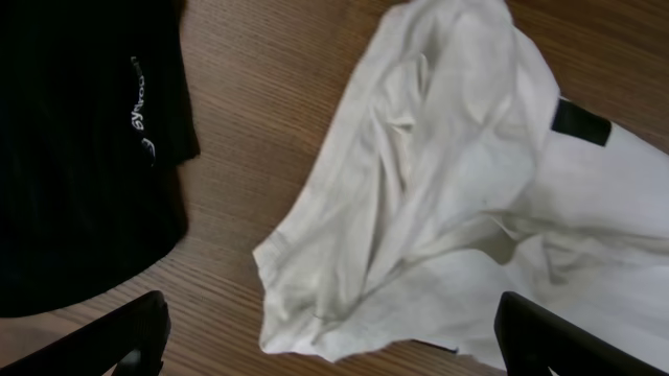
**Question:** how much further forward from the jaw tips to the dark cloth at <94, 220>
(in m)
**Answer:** 0.141m

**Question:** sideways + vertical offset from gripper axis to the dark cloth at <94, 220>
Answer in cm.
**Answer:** left by 17.7cm, down by 5.8cm

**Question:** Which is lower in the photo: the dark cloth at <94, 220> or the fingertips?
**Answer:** the fingertips

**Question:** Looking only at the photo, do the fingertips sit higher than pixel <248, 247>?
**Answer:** no

